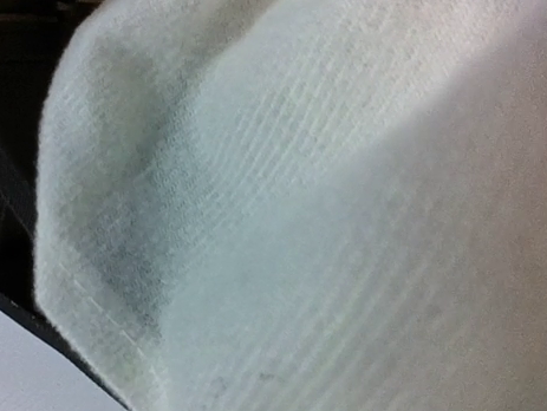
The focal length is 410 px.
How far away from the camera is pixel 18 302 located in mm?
84

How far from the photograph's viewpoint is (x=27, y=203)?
0.061 meters

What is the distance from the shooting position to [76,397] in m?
0.147

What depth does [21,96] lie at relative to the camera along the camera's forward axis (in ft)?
0.222

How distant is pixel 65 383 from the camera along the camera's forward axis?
15.4 centimetres

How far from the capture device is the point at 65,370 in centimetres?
15.9

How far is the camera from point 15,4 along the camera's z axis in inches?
3.32
